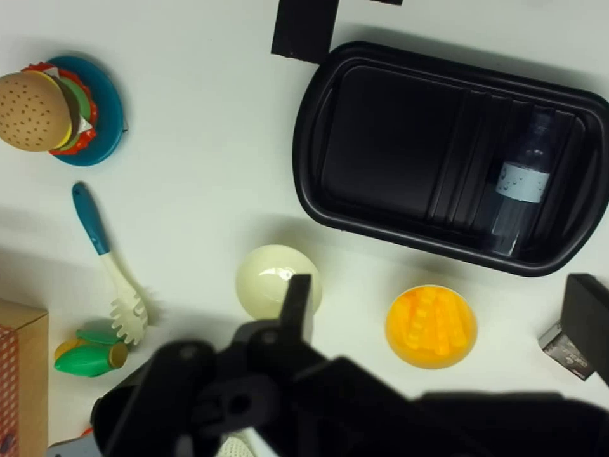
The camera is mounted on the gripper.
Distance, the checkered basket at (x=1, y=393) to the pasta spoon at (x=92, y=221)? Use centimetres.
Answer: ~19.6 cm
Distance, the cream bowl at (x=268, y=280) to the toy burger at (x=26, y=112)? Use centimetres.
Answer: ~24.5 cm
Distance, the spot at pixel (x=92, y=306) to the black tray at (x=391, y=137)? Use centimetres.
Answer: ~36.8 cm
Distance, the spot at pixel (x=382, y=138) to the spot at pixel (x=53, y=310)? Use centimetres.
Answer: ~40.8 cm
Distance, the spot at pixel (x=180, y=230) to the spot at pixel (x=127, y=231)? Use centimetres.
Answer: ~5.8 cm
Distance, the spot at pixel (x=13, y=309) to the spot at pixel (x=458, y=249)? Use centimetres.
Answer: ~47.5 cm
